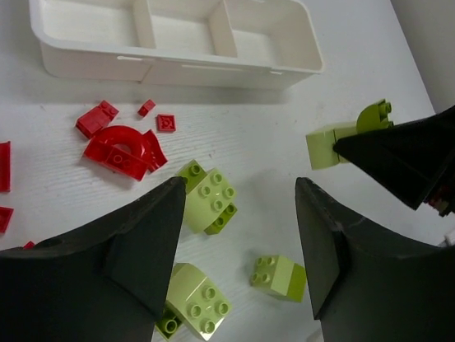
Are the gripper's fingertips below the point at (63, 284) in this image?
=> No
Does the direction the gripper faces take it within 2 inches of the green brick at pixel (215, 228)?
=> No
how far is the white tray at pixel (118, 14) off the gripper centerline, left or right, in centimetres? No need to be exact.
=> Left 13 centimetres
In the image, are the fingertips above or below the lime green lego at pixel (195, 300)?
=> Above
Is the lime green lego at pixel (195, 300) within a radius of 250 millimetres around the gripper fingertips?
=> Yes
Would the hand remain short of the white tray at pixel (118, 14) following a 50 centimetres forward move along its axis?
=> No
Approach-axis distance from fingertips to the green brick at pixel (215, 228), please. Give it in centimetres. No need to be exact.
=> About 4 centimetres
